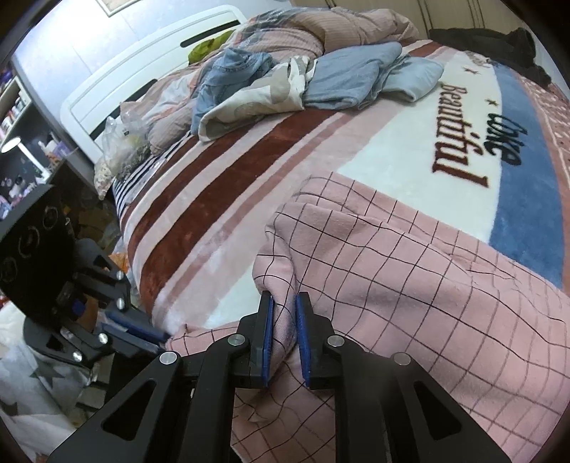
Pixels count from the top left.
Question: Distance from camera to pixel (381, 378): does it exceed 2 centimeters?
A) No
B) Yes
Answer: B

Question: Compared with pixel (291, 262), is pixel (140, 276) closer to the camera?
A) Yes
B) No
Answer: B

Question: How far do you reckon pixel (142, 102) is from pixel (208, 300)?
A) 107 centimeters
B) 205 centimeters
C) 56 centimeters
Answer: A

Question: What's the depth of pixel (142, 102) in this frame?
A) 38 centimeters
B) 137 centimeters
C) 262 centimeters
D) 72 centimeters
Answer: D

